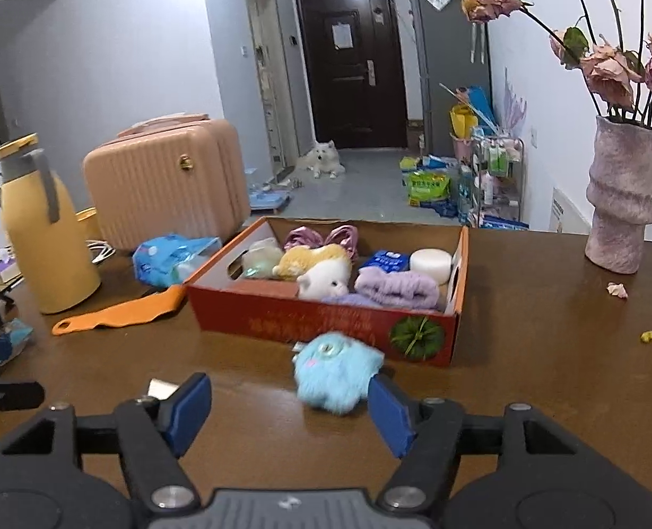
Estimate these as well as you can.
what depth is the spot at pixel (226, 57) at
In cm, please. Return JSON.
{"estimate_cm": 271.4}
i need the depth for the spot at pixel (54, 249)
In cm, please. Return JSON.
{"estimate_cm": 54.2}
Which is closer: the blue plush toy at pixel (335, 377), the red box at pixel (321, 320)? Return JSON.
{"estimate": "blue plush toy"}
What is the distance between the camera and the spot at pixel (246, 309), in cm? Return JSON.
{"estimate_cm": 45.1}
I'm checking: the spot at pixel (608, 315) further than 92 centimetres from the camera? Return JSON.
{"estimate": false}
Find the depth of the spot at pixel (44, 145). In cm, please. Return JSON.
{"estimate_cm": 316.9}
